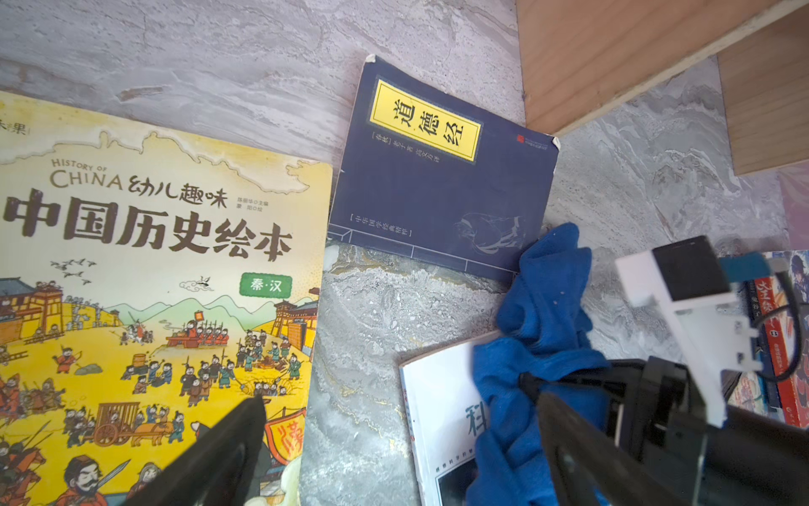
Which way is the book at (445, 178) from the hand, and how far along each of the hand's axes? Right: 1.4 inches, up: 1.2 inches and forward: 6.7 inches.
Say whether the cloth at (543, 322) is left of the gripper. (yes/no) No.
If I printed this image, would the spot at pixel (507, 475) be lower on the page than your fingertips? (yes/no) Yes.
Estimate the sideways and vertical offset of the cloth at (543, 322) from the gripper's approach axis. Right: 4.2 inches and down: 2.2 inches.
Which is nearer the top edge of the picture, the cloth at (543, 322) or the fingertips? The cloth at (543, 322).
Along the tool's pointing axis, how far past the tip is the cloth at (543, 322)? Approx. 4.2 inches.
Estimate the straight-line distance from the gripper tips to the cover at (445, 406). Approx. 5.8 inches.
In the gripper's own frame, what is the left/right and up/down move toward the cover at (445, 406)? Right: 1.3 inches and down: 4.6 inches.
